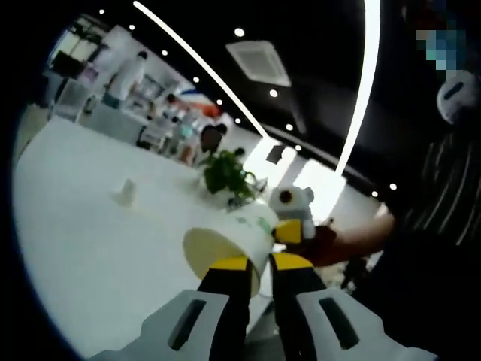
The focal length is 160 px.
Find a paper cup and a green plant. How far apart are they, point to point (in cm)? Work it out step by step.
Paper cup: pixel (236, 233), depth ≈ 11.2 cm
Green plant: pixel (224, 173), depth ≈ 84.0 cm
Difference across the image ≈ 18.6 cm
Depth difference = 84.0 − 11.2 = 72.8 cm
Total distance = √(difference across the image² + depth difference²) = √(18.6² + 72.8²) = 75.1 cm
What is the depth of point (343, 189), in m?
5.056
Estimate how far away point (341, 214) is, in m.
4.921
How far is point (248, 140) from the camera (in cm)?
631.5
